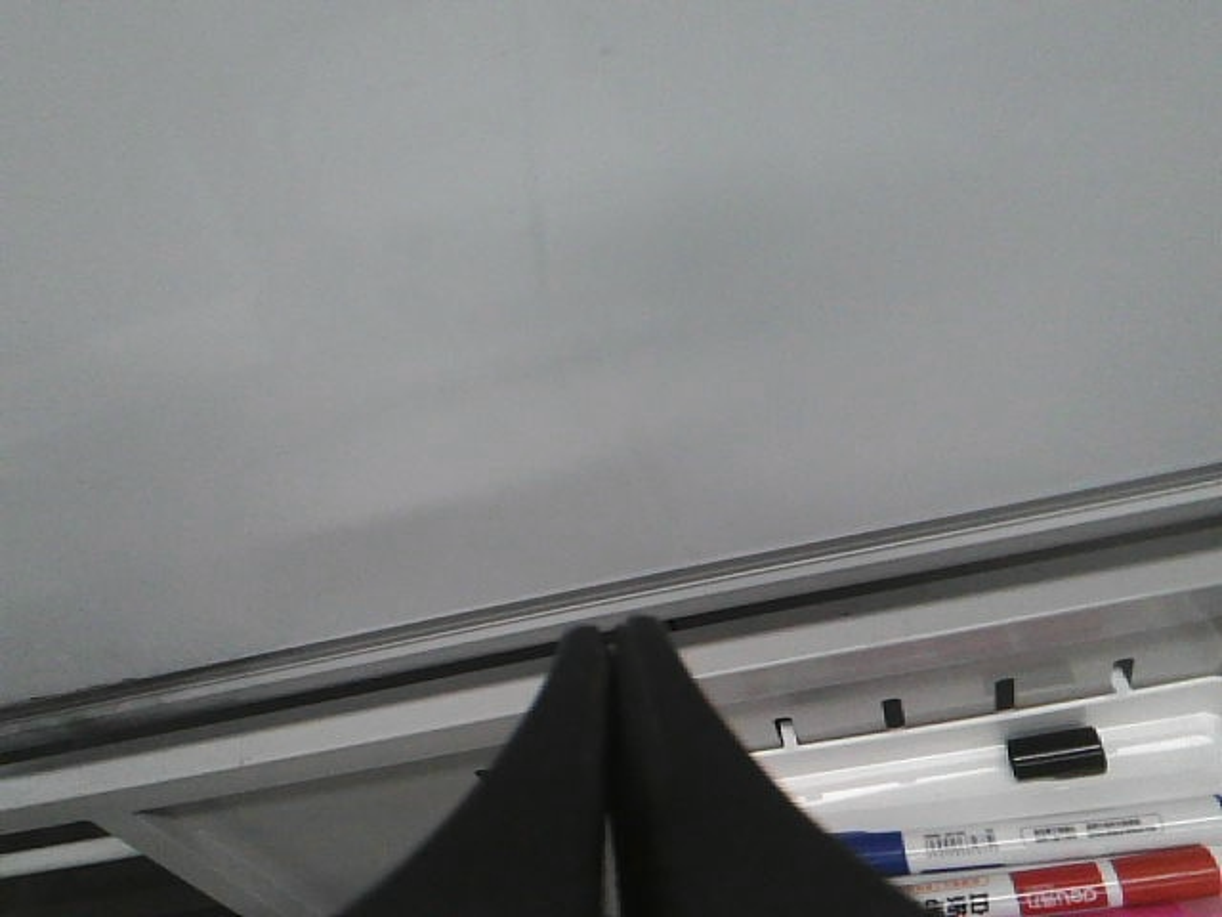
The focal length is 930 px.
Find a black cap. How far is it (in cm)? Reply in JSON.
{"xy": [1054, 753], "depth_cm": 33.6}
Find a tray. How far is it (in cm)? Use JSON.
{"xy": [917, 765], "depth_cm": 35.1}
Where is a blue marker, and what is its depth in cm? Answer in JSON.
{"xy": [1032, 839], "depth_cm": 32.1}
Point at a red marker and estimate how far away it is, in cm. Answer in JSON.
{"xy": [1091, 883], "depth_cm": 30.6}
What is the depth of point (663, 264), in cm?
21.3
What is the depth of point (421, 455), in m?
0.241
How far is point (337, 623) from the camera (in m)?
0.289
